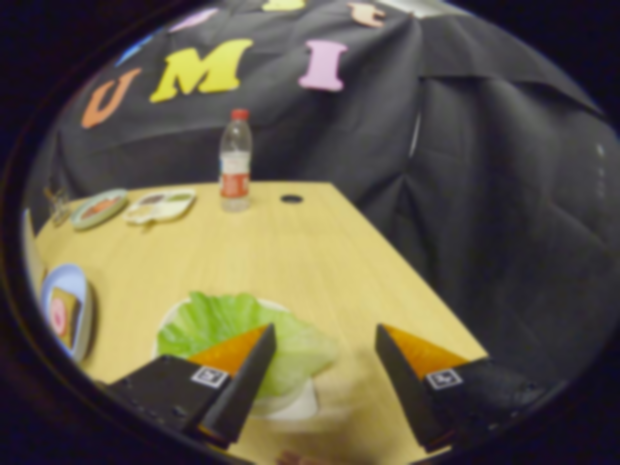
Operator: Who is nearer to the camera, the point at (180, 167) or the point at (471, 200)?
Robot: the point at (471, 200)
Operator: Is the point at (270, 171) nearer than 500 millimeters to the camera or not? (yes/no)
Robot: no
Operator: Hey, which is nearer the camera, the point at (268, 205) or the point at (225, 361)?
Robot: the point at (225, 361)
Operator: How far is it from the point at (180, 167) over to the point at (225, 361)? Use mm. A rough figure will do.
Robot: 753 millimeters
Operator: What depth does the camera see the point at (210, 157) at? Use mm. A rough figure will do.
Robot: 623 millimeters
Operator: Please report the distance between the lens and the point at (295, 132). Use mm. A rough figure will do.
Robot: 648 millimeters
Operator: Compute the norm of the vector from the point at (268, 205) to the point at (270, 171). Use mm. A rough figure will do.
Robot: 313 millimeters
